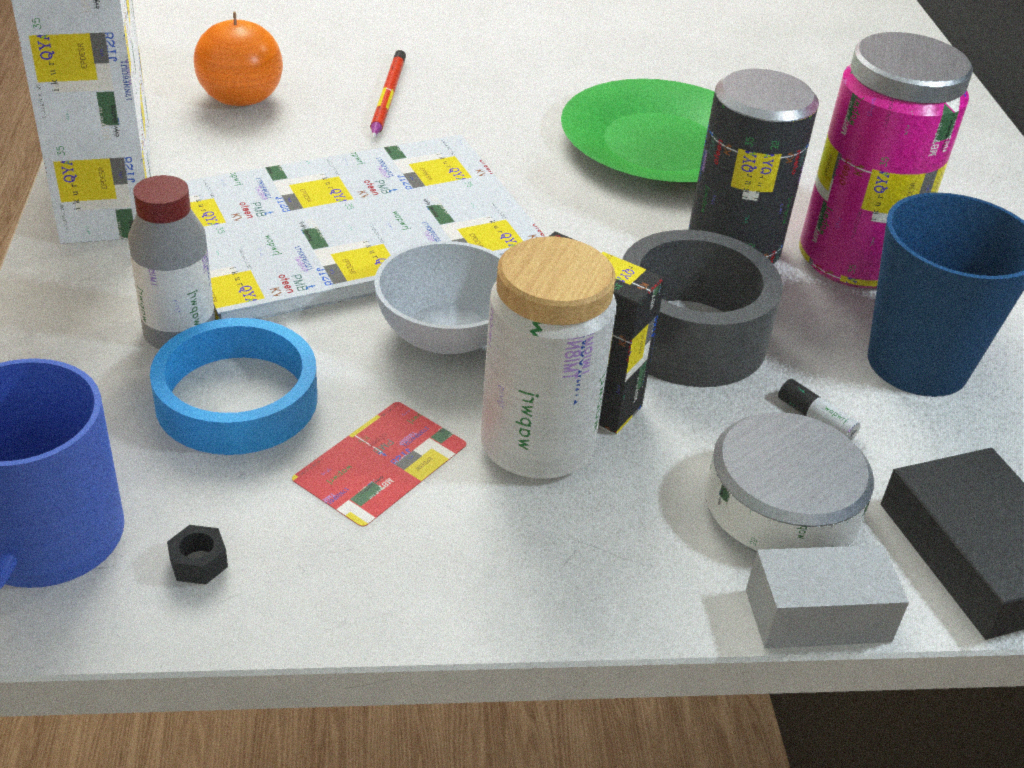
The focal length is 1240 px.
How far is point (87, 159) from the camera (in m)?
0.784
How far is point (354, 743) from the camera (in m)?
1.593
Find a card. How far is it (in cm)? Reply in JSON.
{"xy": [379, 463], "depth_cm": 68.2}
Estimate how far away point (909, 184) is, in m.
0.785
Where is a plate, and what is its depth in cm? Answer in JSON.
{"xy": [642, 126], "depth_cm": 98.6}
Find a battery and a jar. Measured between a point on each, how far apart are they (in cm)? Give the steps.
Battery: at (817, 408), depth: about 72.5 cm
Jar: at (882, 148), depth: about 77.1 cm
Difference in the image plane: about 16.8 cm
Depth difference = 77.1 - 72.5 = 4.6 cm
Total distance = sqrt(difference in the image plane^2 + depth difference^2) = sqrt(16.8^2 + 4.6^2) = 17.4 cm
